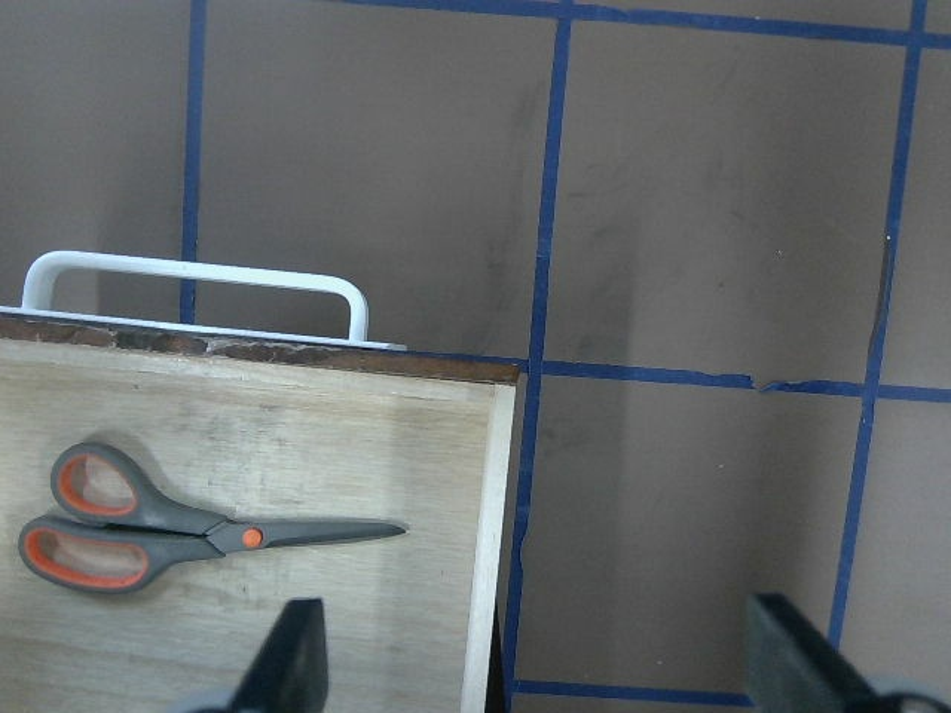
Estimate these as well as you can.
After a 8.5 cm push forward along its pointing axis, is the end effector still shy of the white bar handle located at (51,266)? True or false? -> True.
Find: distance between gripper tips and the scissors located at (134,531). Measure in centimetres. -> 28.9
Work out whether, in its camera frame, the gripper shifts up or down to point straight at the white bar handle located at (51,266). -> up
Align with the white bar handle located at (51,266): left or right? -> left
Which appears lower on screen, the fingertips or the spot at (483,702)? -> The spot at (483,702).
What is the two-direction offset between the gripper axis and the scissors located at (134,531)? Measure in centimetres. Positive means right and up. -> [-19.7, -5.4]
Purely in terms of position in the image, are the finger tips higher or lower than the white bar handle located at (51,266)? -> Lower.
